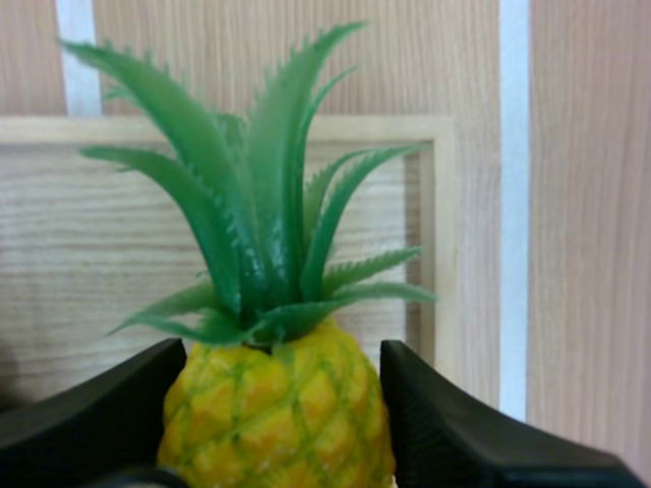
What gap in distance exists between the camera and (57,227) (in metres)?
0.139

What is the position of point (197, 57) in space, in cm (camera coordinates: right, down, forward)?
(-4.9, -7.1, 14.6)

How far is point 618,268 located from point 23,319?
0.239 meters

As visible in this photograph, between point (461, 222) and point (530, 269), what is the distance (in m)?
0.037

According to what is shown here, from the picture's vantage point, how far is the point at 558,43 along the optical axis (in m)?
0.157

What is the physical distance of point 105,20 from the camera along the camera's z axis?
142 millimetres

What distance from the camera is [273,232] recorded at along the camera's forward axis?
90mm

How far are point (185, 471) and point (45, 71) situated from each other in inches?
5.74

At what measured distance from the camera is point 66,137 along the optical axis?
122 mm

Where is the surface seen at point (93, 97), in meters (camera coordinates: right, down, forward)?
(-0.087, -0.056, 0.144)

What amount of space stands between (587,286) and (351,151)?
0.119 m

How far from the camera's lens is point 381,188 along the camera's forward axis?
148 millimetres

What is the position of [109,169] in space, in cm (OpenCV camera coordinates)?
(-7.7, -2.8, 13.8)

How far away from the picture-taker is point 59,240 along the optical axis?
5.50 inches

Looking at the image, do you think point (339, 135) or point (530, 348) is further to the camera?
point (530, 348)

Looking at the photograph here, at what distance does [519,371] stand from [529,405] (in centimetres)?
1.7

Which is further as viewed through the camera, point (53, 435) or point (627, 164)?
point (627, 164)

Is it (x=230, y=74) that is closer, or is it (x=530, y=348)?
(x=230, y=74)

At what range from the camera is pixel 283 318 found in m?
0.090

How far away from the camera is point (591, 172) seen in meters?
0.164

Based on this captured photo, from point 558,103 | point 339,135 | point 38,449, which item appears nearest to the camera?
point 38,449

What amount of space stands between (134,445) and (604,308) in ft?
0.609

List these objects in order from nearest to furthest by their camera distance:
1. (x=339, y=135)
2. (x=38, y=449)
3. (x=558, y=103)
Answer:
1. (x=38, y=449)
2. (x=339, y=135)
3. (x=558, y=103)
